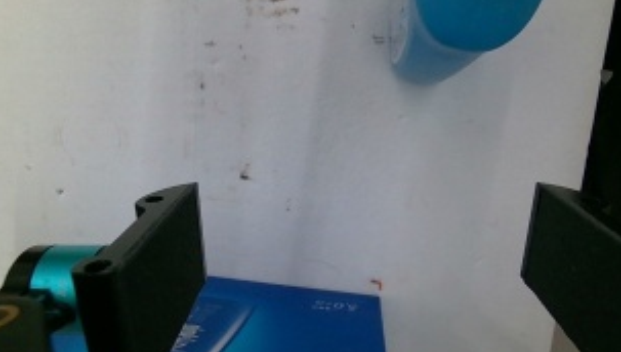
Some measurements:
- As seen in the photo, which lies farther from the camera: point <3, 115> or point <74, 318>?
- point <3, 115>
- what is distance of point <218, 44> to the camera
(Unit: metres)
- about 0.34m
- Point <302, 150> — depth? (Unit: metres)
- about 0.35m
- Determine whether point <570, 213> is located at a distance greater than 0.06m from the camera. (Y/N)
- Y
- Any idea how far point <570, 213> is from point <402, 254>? (Unit: metres)
- about 0.27m
- Now find how far point <218, 44> is from point <302, 150>. (Unit: metres)
- about 0.10m
